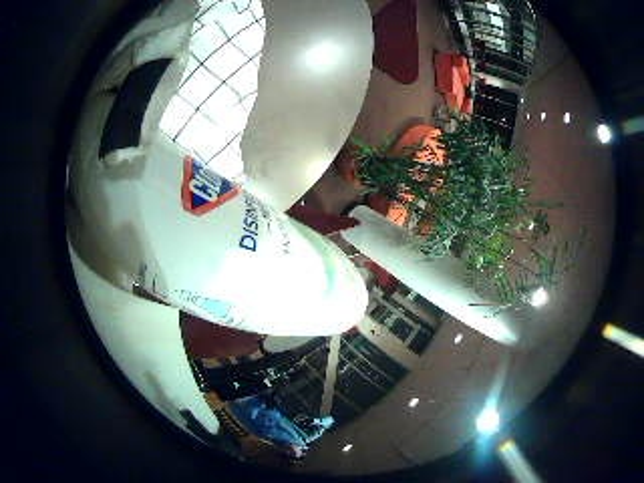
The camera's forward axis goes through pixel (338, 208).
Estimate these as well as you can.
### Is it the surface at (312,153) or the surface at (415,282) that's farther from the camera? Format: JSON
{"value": "surface at (415,282)"}

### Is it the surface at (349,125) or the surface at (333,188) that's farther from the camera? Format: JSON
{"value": "surface at (333,188)"}

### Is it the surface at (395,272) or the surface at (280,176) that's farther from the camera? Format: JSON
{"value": "surface at (395,272)"}

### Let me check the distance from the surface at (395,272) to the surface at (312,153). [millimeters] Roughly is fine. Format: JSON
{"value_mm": 1501}

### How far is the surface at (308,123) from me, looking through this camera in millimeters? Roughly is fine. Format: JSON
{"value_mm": 326}

